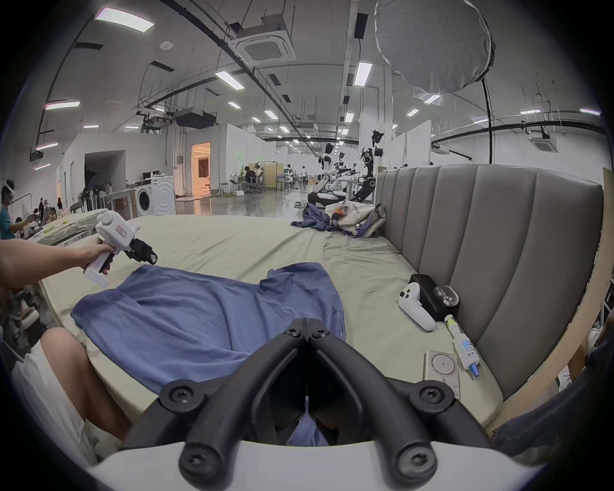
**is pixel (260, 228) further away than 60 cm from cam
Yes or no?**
yes

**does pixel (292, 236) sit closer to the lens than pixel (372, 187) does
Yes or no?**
yes

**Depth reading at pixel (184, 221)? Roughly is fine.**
approximately 102 cm

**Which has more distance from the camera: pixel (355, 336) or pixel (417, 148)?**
pixel (417, 148)

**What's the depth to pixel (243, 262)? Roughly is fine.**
approximately 55 cm

